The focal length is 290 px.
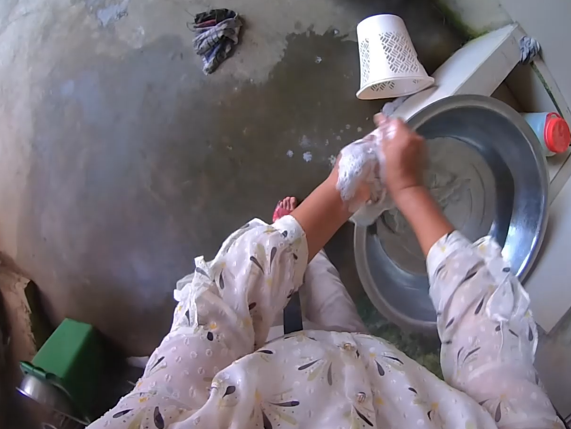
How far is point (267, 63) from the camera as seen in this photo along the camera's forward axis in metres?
1.05

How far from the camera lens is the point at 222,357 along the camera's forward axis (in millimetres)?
240

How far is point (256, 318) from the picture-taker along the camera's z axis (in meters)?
0.32

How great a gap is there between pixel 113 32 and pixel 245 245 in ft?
4.62

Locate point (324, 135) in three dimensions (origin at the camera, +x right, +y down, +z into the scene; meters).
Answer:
(0.153, -0.319, 1.145)

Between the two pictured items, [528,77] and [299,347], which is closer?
[299,347]

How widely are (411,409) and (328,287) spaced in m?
0.57

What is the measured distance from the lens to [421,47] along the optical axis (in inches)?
40.81

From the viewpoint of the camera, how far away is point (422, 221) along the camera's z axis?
1.219 feet

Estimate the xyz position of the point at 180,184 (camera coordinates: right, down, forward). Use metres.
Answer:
(-0.459, -0.125, 1.208)

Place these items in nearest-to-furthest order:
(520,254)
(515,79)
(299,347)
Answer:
(299,347) < (520,254) < (515,79)

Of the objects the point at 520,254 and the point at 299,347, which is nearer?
the point at 299,347

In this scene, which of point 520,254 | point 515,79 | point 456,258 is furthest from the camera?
point 515,79

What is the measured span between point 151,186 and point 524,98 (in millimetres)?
1637

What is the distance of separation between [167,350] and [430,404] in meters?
0.26

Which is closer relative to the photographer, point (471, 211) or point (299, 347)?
point (299, 347)

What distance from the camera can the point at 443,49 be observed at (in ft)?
3.37

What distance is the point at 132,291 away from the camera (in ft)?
4.63

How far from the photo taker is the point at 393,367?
0.26 m

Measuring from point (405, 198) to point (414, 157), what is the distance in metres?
0.06

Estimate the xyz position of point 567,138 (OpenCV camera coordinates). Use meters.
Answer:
(1.039, -0.292, 0.677)

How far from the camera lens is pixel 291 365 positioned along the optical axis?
0.812 ft

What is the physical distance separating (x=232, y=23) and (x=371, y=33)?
551 mm
